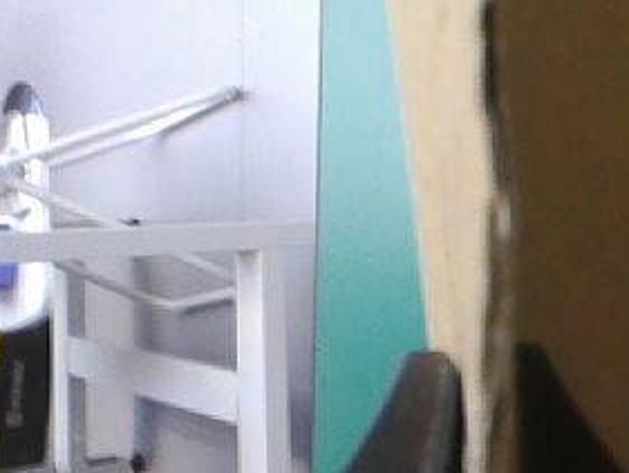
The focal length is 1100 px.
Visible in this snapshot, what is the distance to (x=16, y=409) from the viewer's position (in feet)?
10.008

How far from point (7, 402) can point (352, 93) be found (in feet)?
8.886

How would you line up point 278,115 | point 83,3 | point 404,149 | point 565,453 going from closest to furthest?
point 565,453 < point 404,149 < point 278,115 < point 83,3

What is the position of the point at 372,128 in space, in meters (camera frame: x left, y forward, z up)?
(-0.025, 0.490, 0.048)

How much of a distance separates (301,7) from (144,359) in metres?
0.870

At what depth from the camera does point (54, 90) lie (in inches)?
115.90

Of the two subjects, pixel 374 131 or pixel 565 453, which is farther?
pixel 374 131

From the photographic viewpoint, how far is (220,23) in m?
2.228

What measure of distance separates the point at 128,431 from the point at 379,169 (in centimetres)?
226.0

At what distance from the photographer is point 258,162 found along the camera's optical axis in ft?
6.967

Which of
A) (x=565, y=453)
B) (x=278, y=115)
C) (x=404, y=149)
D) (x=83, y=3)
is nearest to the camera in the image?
(x=565, y=453)

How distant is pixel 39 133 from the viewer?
90.97 inches

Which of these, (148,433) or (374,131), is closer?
(374,131)

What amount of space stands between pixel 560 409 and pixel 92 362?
2.621 m

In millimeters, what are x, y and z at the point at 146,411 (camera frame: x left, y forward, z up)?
(363, 2578, -382)

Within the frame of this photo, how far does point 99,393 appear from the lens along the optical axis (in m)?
2.790

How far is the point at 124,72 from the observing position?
8.559ft

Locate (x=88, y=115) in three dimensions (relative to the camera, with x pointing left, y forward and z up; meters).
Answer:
(0.541, 2.771, 0.297)

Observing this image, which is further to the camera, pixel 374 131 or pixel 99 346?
pixel 99 346

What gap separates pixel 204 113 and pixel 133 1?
0.437m

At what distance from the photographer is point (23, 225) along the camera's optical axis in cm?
218.7

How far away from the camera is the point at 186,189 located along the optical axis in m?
2.361

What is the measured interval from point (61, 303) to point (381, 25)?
230.0 cm
